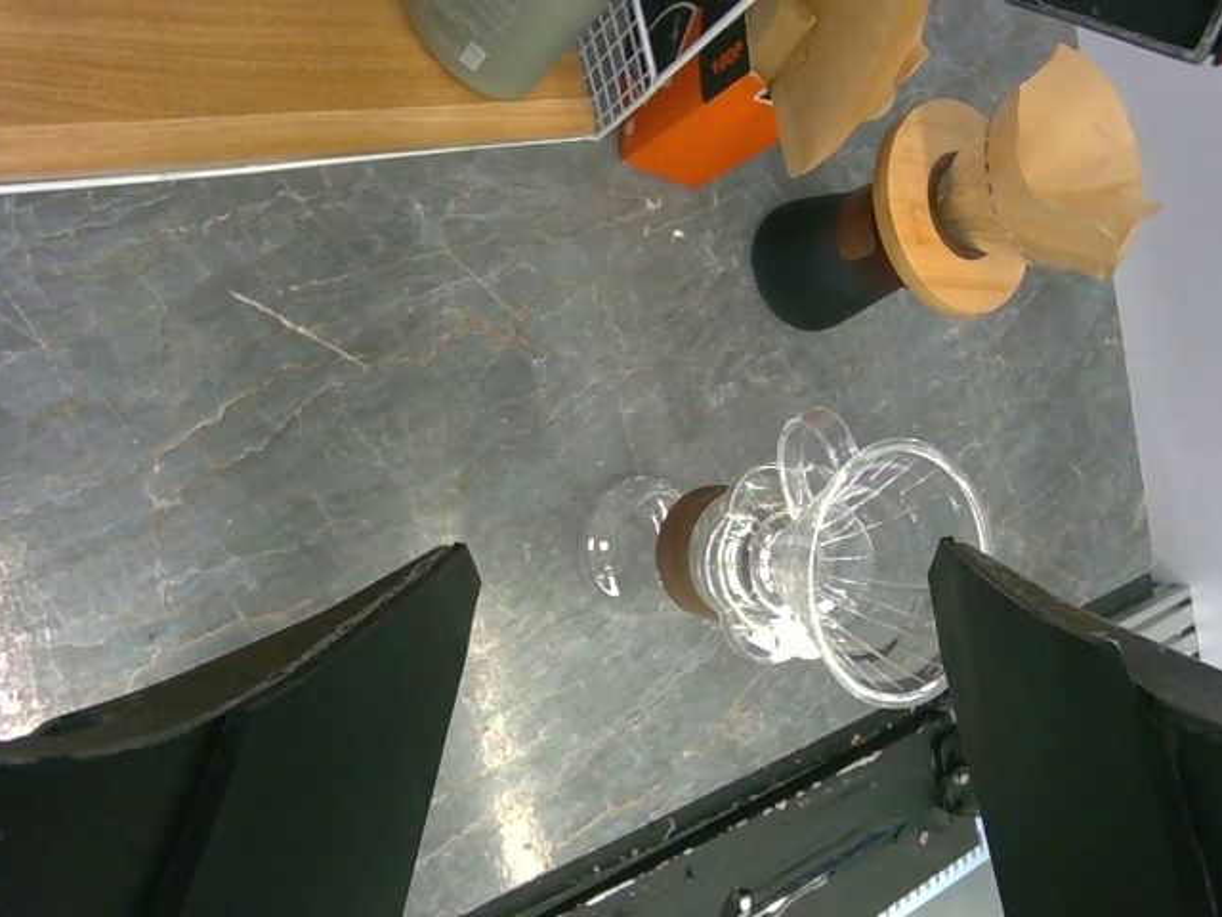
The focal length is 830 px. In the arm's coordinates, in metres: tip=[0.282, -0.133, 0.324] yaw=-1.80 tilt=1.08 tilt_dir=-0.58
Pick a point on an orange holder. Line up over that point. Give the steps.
Orange holder: pixel (715, 125)
Going straight down, the gripper lands at: (364, 551)
Error right in the image: about 0.154 m
Error up in the image: about 0.230 m
Image right, in the arm's axes = (cos(yaw), sin(yaw)) = (cos(-1.80), sin(-1.80)) = (-0.227, -0.974)
Image up, in the arm's axes = (-sin(yaw), cos(yaw)) = (0.974, -0.227)
Move = error right * image right + error up * image up = 0.154 * (-0.227, -0.974) + 0.230 * (0.974, -0.227) = (0.189, -0.202) m
Target = tip + move = (0.282, -0.133) + (0.189, -0.202) = (0.471, -0.335) m
Distance to move = sqrt(0.189^2 + (-0.202)^2) = 0.277 m
Lined up to begin with (within 0.02 m)? 0.277 >= 0.02, so no
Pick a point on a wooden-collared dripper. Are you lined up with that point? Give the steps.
Wooden-collared dripper: pixel (995, 184)
Going straight down, the gripper lands at: (364, 551)
Error right in the image: about 0.234 m
Error up in the image: about 0.172 m
Image right, in the arm's axes = (cos(yaw), sin(yaw)) = (cos(-1.80), sin(-1.80)) = (-0.227, -0.974)
Image up, in the arm's axes = (-sin(yaw), cos(yaw)) = (0.974, -0.227)
Move = error right * image right + error up * image up = 0.234 * (-0.227, -0.974) + 0.172 * (0.974, -0.227) = (0.114, -0.267) m
Target = tip + move = (0.282, -0.133) + (0.114, -0.267) = (0.396, -0.400) m
Distance to move = sqrt(0.114^2 + (-0.267)^2) = 0.290 m
Lined up (within 0.02 m)? 0.290 >= 0.02, so no
